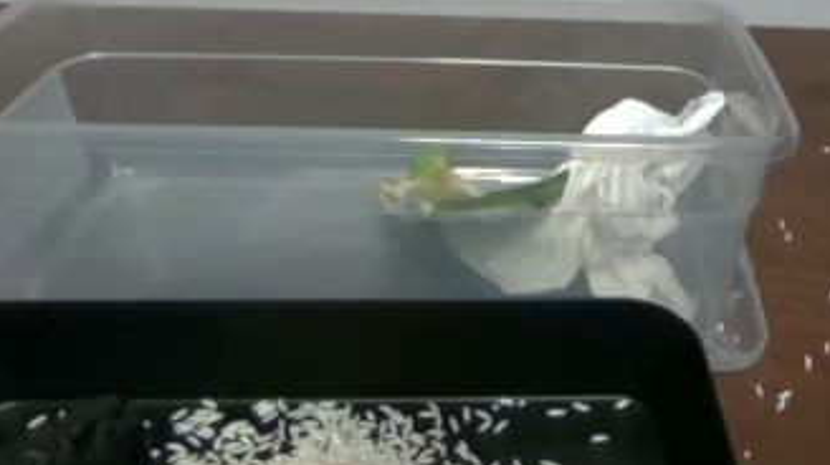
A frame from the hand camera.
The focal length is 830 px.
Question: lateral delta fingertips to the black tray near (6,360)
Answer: Something like 18.6 cm to the left.

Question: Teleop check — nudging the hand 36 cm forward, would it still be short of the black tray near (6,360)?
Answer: No

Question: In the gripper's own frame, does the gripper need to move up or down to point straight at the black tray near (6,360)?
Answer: The gripper should go down.

